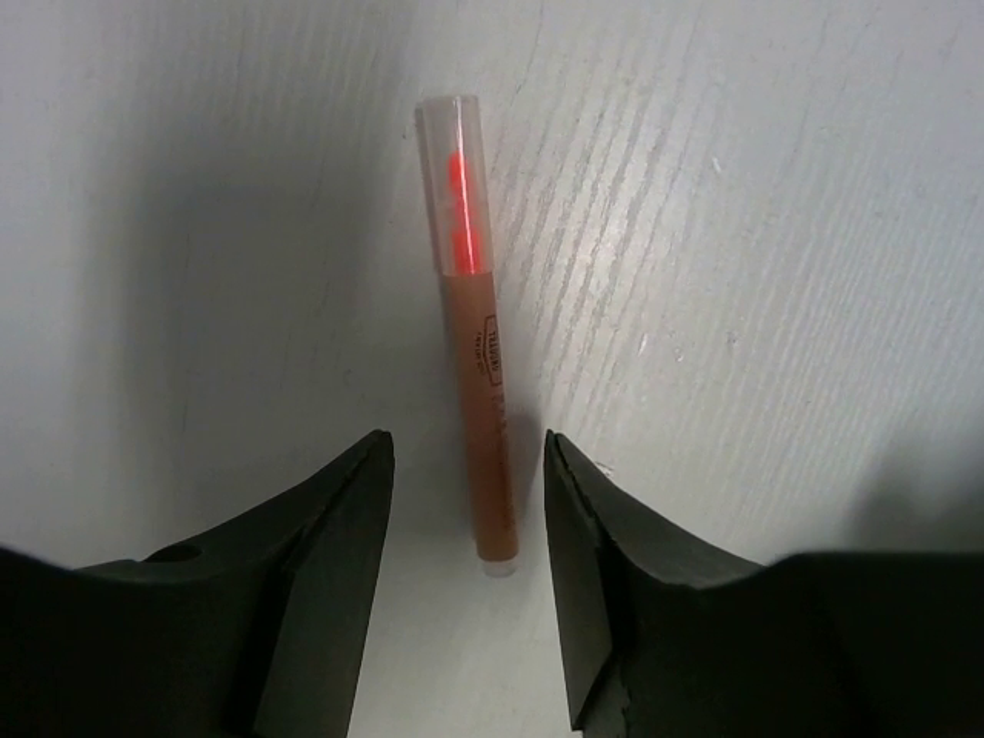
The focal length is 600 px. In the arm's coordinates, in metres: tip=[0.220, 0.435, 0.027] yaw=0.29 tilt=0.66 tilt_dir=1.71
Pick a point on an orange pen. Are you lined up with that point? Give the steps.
Orange pen: pixel (478, 417)
Going straight down, the gripper lands at: (465, 439)
Error right in the image ≈ 0.003 m
Error up in the image ≈ 0.006 m
Image right, in the arm's axes = (cos(yaw), sin(yaw)) = (cos(0.29), sin(0.29)) = (0.958, 0.286)
Image up, in the arm's axes = (-sin(yaw), cos(yaw)) = (-0.286, 0.958)
Move = error right × image right + error up × image up = 0.003 × (0.958, 0.286) + 0.006 × (-0.286, 0.958) = (0.001, 0.007) m
Goal = tip + move = (0.220, 0.435) + (0.001, 0.007) = (0.221, 0.442) m
Length of the move = √(0.001² + 0.007²) = 0.007 m
Lined up (within 0.02 m)? 0.007 < 0.02, so yes
